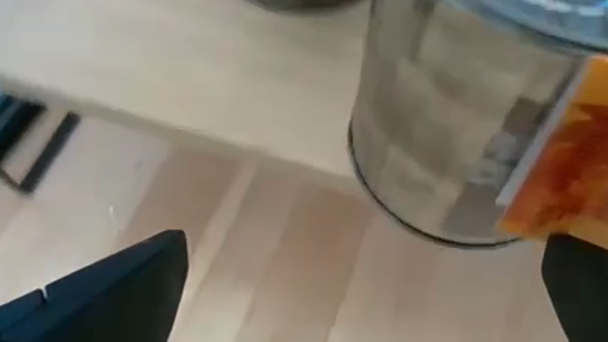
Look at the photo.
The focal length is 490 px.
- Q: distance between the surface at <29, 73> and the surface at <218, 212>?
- 6.1 inches
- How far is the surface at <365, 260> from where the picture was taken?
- 11.9 inches
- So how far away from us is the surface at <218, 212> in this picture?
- 12.5 inches
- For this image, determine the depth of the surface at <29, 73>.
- 7.1 inches
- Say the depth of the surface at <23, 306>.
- 2.7 inches
